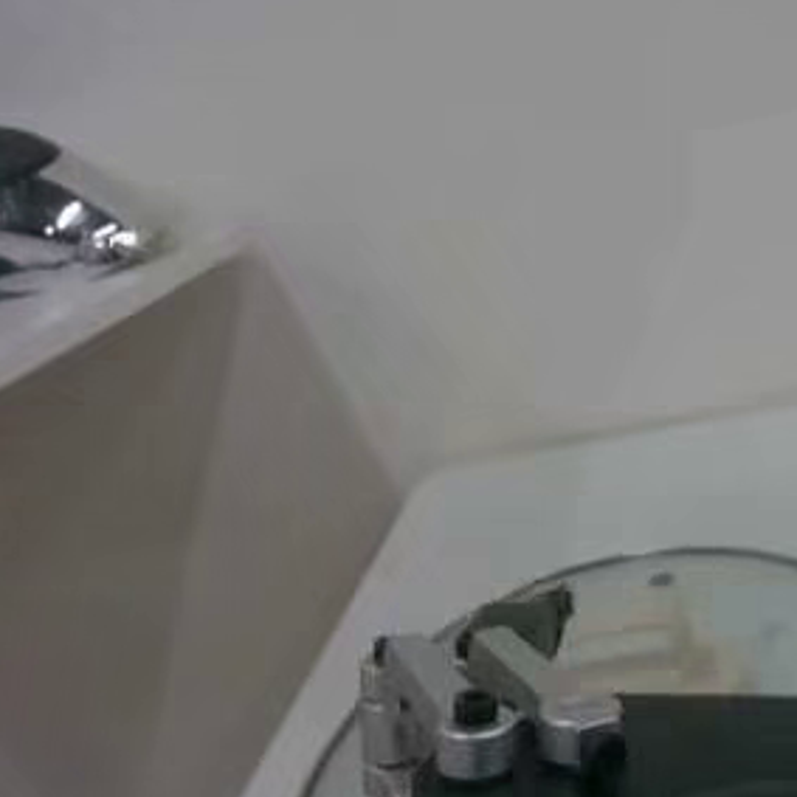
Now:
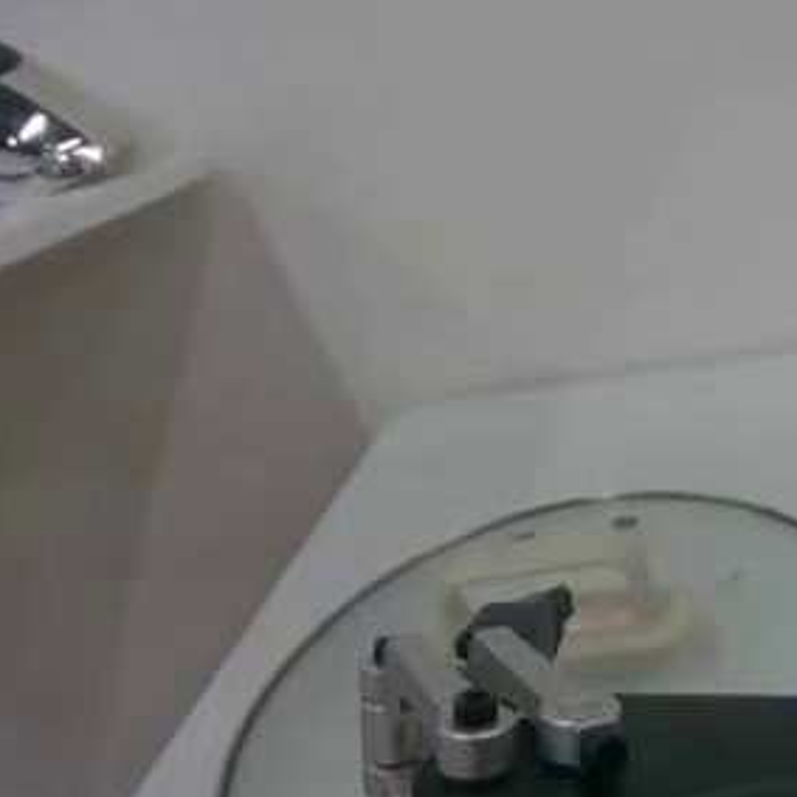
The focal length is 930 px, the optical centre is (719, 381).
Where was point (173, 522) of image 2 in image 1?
[208, 589]
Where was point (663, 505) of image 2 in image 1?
[699, 560]
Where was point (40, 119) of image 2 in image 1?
[77, 207]
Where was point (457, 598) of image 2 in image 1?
hidden
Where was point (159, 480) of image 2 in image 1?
[193, 549]
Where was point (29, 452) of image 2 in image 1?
[66, 526]
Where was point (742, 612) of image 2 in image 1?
[782, 665]
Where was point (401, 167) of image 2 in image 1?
[424, 236]
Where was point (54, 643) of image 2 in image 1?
[93, 714]
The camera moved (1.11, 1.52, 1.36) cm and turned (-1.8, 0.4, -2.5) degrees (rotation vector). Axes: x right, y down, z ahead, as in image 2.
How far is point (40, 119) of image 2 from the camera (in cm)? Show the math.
In image 1: (77, 207)
Lens distortion: too large to triangulate
Depth ≈ 56.4 cm
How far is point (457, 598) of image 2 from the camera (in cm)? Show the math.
In image 1: hidden, so can't triangulate
Depth ≈ 39.2 cm
